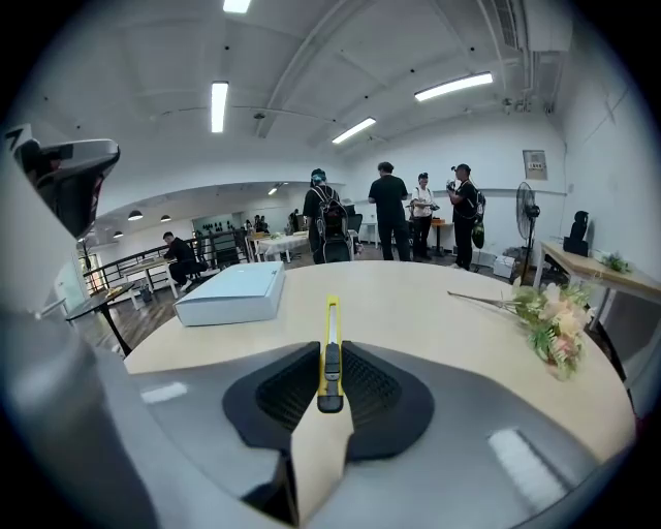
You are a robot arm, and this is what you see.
Length of the straight line joining the point at x=368, y=136 and the pale blue binder at x=235, y=292? Tell me briefly.
=> That's roughly 5.14 m.
I'd like the distance from the camera to the table at x=413, y=301. Tell me briefly.
=> Depth: 0.34 m.
Work out how far the point at x=239, y=139 is from the camera's viewpoint. Tell me briefly.
=> I'd estimate 2.94 m.
I'd like the distance from the camera to the point at x=287, y=216. Tell me briefly.
=> Close to 6.41 m.
How far is the point at x=432, y=221 to the table at x=413, y=301? Tell me briefly.
=> I'd say 3.71 m.
